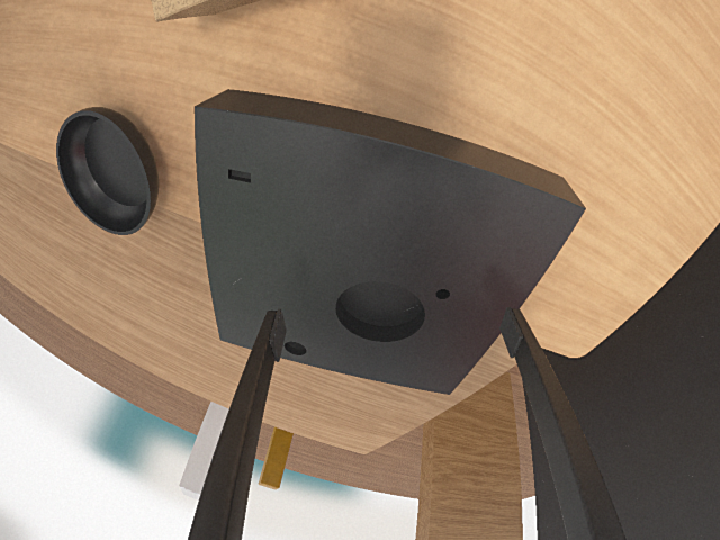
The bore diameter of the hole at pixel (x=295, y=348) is 15 mm.
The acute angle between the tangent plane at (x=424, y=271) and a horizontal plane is 0 deg.
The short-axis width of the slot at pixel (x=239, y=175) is 5 mm.
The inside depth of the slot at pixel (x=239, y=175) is 3 mm.
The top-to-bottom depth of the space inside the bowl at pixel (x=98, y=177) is 17 mm.
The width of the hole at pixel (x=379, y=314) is 47 mm.
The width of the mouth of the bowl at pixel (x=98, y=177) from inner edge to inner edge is 77 mm.
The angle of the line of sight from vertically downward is 42 deg.
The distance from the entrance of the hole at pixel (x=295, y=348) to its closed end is 5 mm.
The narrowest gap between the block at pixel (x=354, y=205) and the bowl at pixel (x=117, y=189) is 36 mm.
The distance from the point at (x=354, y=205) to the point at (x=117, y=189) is 160 mm.
